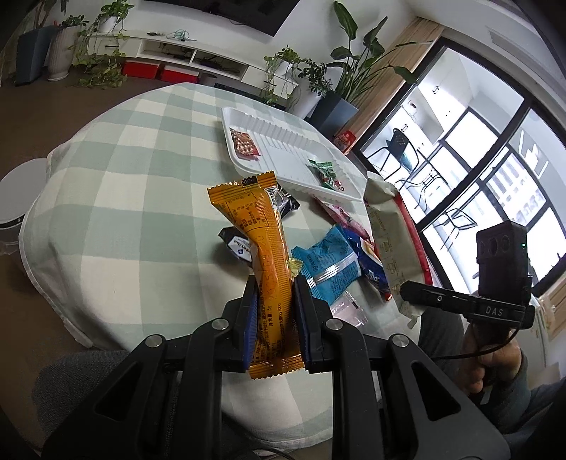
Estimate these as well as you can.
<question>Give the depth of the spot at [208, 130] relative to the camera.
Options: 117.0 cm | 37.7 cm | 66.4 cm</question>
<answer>37.7 cm</answer>
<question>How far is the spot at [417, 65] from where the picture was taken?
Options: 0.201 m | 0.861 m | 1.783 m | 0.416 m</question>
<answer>1.783 m</answer>
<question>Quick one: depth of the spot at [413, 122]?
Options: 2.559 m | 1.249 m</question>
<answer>2.559 m</answer>
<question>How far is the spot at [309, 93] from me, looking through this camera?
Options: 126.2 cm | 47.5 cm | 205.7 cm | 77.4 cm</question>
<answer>205.7 cm</answer>
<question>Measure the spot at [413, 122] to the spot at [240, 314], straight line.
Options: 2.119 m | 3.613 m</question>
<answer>3.613 m</answer>
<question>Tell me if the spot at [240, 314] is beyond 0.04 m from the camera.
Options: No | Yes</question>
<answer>Yes</answer>
